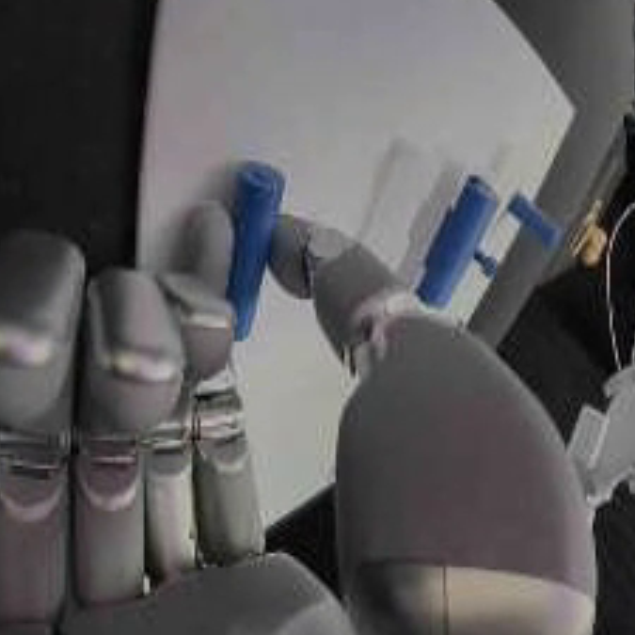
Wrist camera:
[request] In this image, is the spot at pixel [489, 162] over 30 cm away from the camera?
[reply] No.
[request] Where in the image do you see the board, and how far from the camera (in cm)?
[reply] [328, 35], 10.7 cm
